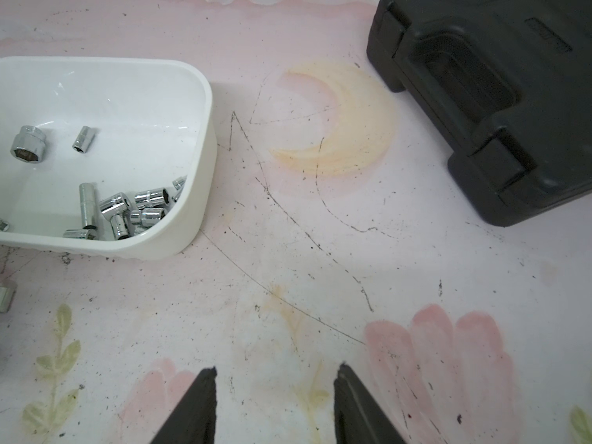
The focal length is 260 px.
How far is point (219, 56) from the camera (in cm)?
33.1
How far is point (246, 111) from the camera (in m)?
0.295
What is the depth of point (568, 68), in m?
0.207
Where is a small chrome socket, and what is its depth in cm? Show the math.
Position in the image: (28, 146)
Opposite edges: (23, 161), (36, 127)
Span in the image = sqrt((36 - 23)^2 + (161 - 127)^2) = 36 px
True span ≈ 3.6 cm
Distance = focal length * true span / span in the image = 260 * 3.6 / 36 = 26.0 cm
